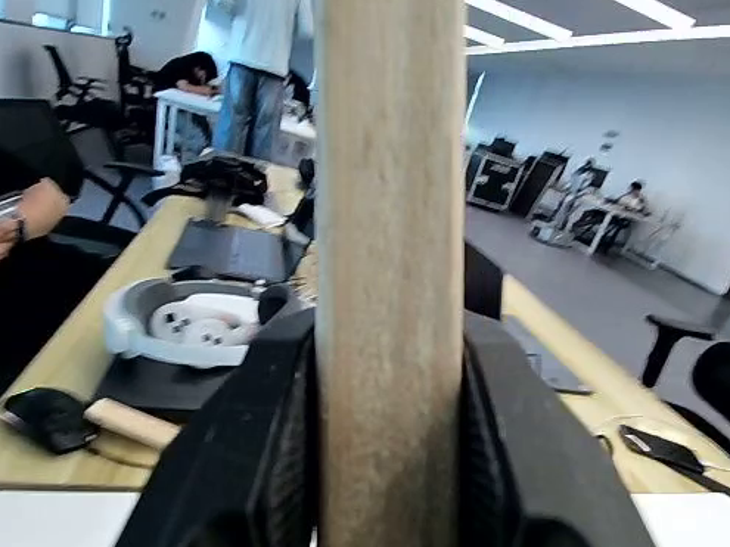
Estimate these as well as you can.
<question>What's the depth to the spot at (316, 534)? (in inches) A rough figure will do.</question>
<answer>3</answer>
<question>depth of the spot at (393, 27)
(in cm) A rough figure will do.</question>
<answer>8</answer>
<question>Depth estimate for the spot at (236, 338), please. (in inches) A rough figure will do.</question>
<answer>22</answer>
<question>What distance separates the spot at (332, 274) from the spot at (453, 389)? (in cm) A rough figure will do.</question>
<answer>3</answer>
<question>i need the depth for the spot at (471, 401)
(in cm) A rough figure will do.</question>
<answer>6</answer>
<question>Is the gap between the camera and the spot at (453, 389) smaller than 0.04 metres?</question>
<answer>no</answer>
